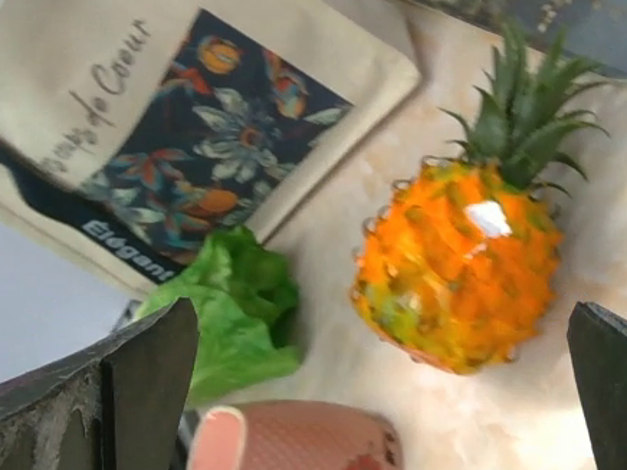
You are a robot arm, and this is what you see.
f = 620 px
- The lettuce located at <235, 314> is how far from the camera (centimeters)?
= 44.0
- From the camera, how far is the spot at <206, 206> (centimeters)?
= 52.5
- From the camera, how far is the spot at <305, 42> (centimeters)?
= 46.5
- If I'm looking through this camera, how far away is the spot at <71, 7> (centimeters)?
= 42.1
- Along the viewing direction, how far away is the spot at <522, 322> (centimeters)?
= 28.7
